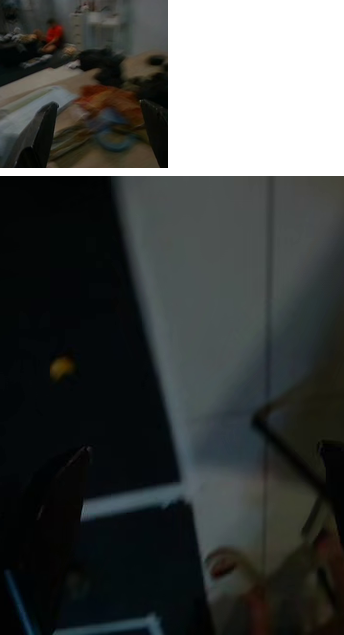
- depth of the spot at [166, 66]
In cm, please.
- I'd say 47.6 centimeters.
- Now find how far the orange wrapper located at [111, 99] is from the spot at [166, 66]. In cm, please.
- It's about 31.7 centimeters.
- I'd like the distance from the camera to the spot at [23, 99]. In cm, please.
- 36.5 centimeters or so.
